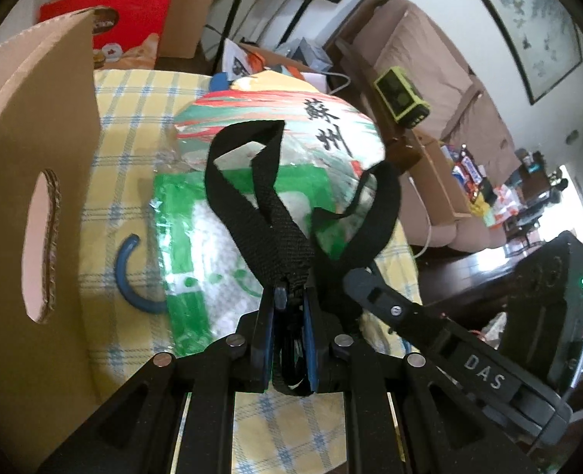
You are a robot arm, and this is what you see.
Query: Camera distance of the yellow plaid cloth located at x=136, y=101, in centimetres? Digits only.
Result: 16.4
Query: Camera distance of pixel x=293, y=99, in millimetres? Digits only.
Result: 207
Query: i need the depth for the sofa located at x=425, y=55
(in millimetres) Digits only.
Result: 571
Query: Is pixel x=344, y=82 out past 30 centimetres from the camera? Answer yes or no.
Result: yes
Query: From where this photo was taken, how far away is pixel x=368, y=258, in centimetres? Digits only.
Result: 13.8
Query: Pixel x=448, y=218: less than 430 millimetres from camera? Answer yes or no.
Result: no
